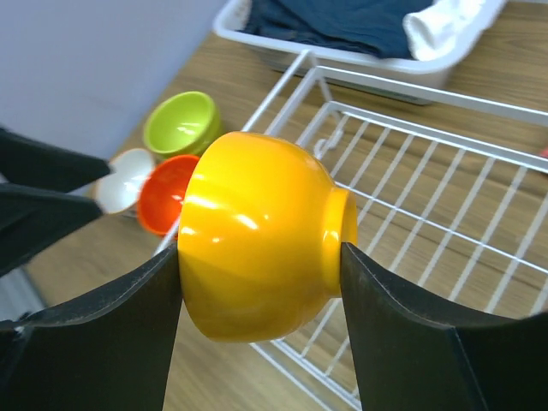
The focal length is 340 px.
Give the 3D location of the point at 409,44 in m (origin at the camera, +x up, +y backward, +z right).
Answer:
(0.160, -0.326, 0.131)

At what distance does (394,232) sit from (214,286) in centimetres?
28.1

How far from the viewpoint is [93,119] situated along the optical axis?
0.627 meters

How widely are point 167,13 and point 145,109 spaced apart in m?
0.189

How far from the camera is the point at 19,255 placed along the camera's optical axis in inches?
8.01

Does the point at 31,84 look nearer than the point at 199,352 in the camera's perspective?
No

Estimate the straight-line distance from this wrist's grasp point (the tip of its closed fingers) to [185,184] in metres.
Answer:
0.335

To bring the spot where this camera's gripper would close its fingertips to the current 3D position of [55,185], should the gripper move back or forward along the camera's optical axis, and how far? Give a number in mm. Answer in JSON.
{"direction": "forward", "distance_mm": 136}

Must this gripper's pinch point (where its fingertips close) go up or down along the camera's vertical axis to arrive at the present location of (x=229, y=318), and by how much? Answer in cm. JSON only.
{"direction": "down", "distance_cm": 2.4}

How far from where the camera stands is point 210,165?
0.138 metres

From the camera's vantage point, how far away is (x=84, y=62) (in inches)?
22.76

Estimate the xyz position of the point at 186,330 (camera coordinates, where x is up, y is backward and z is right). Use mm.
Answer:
(-153, -414, -111)

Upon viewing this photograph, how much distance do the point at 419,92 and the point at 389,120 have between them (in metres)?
0.063

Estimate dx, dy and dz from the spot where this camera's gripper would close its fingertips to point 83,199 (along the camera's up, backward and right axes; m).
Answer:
(0.025, -0.063, -0.117)

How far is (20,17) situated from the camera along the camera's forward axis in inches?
19.54

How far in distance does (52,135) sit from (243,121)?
1.149 feet

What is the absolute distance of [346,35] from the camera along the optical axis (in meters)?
0.352

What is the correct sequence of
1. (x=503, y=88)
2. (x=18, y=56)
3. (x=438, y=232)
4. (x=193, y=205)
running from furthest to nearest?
(x=18, y=56) > (x=503, y=88) > (x=438, y=232) > (x=193, y=205)

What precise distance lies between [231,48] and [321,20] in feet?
0.933

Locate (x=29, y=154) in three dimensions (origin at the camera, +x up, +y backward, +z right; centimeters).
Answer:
(4.3, -26.9, -20.0)

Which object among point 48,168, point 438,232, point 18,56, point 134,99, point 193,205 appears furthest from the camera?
point 134,99

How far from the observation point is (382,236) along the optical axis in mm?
366

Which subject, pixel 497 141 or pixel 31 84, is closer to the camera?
pixel 497 141

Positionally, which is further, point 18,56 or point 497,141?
point 18,56

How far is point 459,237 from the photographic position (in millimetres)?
335

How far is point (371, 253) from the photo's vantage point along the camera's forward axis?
36.4cm

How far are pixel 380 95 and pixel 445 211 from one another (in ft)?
0.597
